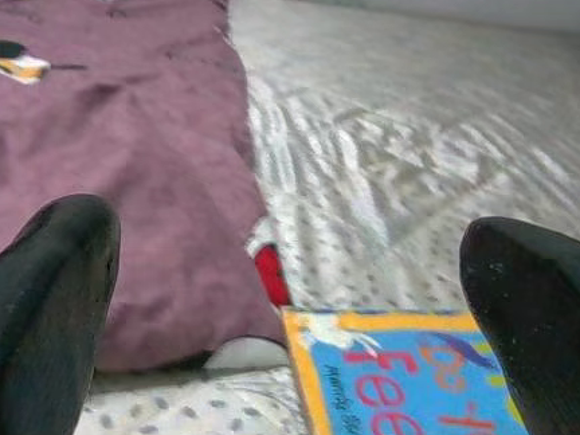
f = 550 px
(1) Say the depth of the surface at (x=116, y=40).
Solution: 76.4 centimeters
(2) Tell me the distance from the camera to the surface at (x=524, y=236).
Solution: 8.8 centimeters
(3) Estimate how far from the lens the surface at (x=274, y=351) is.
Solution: 33.1 centimeters
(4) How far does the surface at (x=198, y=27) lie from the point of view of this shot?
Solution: 87.1 centimeters
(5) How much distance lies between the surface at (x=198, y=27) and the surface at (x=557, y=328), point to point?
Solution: 87.9 centimeters
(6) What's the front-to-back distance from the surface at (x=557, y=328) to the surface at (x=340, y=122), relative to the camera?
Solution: 61.3 centimeters
